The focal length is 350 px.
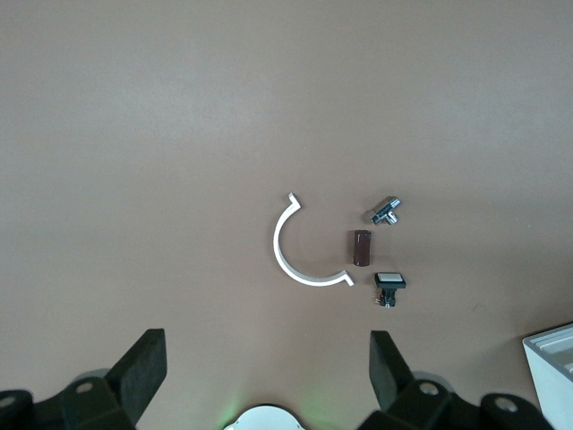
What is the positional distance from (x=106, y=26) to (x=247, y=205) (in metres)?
0.379

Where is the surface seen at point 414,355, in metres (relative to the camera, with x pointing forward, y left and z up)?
(0.680, -0.248, -0.269)

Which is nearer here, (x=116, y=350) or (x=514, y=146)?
(x=514, y=146)

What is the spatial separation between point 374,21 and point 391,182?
26.5 cm

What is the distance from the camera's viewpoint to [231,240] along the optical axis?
0.643 m

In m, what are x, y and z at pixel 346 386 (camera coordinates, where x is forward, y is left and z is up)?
(0.700, -0.117, -0.340)

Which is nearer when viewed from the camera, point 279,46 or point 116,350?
point 279,46

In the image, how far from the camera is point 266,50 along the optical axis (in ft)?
1.881

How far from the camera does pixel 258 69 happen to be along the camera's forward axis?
57.9 cm

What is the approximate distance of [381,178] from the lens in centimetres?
61.1

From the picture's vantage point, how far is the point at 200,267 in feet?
2.153

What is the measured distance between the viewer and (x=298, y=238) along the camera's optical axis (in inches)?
25.14

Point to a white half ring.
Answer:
[283,262]

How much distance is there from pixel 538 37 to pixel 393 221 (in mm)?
373

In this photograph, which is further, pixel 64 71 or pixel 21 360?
pixel 21 360

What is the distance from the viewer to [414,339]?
674 mm

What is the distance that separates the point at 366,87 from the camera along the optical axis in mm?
580

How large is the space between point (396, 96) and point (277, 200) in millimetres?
269
